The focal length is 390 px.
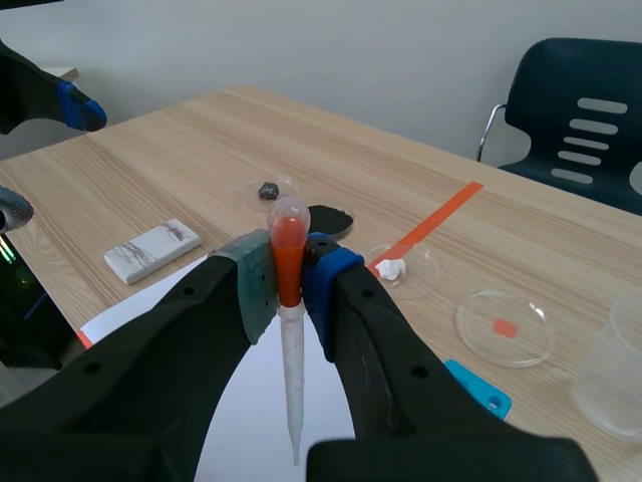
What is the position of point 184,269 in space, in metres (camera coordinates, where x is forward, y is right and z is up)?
(0.463, -0.169, -0.037)

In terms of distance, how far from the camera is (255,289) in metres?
0.10

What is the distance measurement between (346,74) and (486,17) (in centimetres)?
40.3

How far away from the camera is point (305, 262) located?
0.359ft

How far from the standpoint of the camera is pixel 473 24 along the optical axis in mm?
1039

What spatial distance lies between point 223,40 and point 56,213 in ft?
2.62

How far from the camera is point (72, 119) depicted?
0.25 meters

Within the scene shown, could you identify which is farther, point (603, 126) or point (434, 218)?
point (603, 126)

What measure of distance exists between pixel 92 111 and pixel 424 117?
1.11 metres

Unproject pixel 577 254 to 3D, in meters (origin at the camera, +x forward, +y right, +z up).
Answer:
(0.473, 0.305, -0.019)

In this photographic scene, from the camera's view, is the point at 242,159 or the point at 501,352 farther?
the point at 242,159

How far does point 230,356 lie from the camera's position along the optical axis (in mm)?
97

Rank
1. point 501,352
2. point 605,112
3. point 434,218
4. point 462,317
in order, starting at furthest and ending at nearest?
1. point 605,112
2. point 434,218
3. point 462,317
4. point 501,352

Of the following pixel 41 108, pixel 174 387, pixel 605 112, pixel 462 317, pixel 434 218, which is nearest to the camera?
pixel 174 387

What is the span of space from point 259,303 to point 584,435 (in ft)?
1.10

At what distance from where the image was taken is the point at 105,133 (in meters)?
0.78

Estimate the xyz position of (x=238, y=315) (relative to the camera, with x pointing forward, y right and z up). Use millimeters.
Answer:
(98, -22, -19)

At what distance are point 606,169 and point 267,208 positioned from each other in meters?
1.04

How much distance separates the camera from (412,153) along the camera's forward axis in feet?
2.24

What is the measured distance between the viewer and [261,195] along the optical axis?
574mm

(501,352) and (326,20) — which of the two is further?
(326,20)

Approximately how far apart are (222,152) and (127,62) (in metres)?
0.79

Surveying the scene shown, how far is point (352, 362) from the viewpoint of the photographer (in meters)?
0.09
